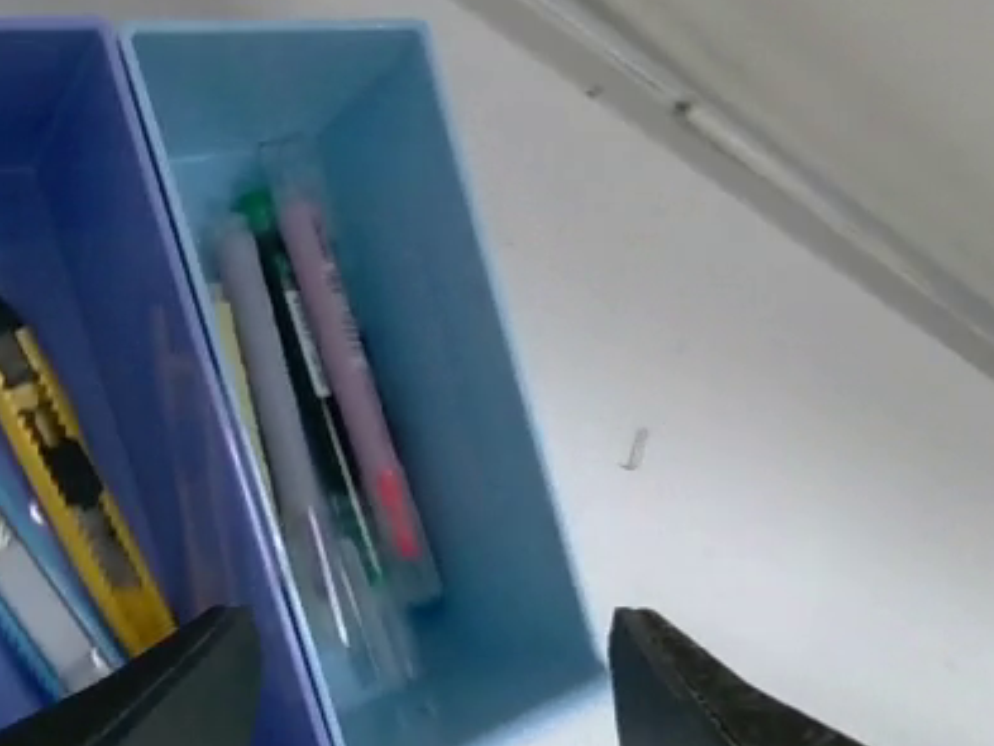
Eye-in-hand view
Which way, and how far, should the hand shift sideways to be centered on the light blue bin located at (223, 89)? 5.1 cm to the left
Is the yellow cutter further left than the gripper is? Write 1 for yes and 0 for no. 1
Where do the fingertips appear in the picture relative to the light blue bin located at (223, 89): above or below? below
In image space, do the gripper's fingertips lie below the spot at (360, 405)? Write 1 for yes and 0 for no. 1
